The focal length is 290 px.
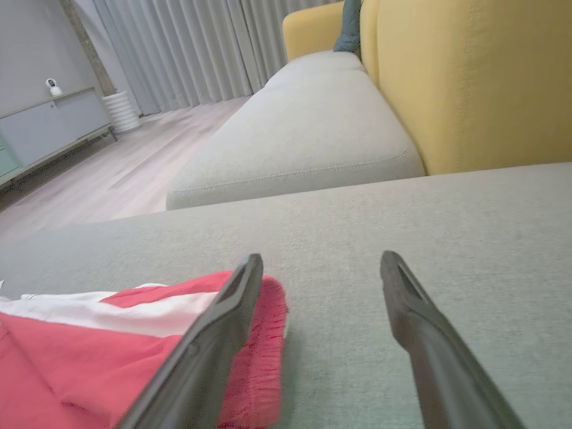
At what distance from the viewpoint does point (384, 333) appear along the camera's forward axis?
7.45 inches

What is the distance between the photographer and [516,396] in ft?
0.45

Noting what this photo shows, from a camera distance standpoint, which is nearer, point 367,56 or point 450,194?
point 450,194

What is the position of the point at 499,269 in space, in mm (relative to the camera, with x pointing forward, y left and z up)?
(210, -167, -42)

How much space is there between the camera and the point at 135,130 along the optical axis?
3.30 meters

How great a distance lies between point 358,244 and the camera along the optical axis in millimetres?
274

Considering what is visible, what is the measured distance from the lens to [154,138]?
2.75m

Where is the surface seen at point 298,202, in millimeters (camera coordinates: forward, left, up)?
(393, -17, 15)

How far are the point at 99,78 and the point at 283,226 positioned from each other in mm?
3658

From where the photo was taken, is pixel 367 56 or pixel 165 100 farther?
pixel 165 100

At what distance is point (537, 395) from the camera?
13.5 centimetres

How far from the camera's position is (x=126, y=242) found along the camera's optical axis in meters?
0.41

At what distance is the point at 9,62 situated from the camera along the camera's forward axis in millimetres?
2507

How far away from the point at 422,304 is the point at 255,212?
32.8 centimetres

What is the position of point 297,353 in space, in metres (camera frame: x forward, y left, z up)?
(0.195, -0.007, -0.095)

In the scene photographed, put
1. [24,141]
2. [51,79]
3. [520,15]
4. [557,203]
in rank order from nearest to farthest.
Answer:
1. [557,203]
2. [520,15]
3. [24,141]
4. [51,79]

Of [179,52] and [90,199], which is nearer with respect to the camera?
[90,199]

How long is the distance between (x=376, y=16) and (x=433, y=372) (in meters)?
1.62

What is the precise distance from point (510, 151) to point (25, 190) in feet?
9.56

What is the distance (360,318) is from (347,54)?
7.124 ft

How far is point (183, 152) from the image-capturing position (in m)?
2.16

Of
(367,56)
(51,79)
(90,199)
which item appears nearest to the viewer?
(367,56)

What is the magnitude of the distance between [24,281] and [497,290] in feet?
1.70
